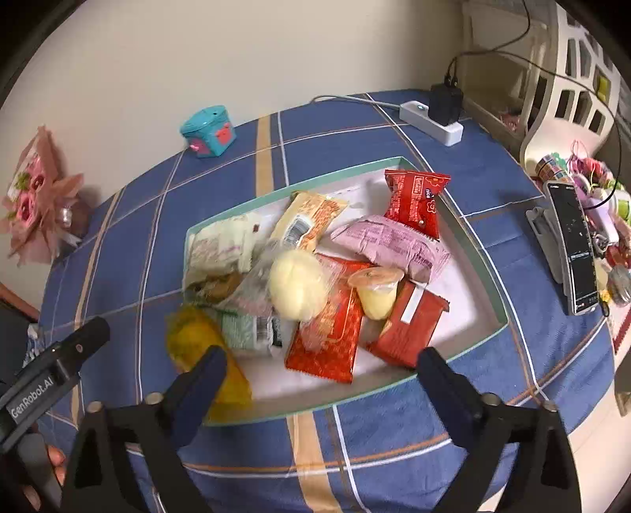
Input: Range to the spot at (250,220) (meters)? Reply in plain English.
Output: The depth of the spot at (250,220) is 0.214 meters.
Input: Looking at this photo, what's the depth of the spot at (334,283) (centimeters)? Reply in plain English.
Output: The estimated depth of the spot at (334,283) from the camera is 19.5 centimeters.
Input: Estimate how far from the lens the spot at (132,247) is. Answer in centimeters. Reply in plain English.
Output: Seen from the camera, the spot at (132,247) lies at a depth of 33.5 centimeters.
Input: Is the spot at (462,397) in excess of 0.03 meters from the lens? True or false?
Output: true
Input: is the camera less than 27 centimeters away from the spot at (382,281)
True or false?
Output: true
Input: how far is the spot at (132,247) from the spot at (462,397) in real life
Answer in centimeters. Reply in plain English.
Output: Measured in 3D, the distance from the spot at (462,397) to the spot at (132,247) is 47.7 centimeters.
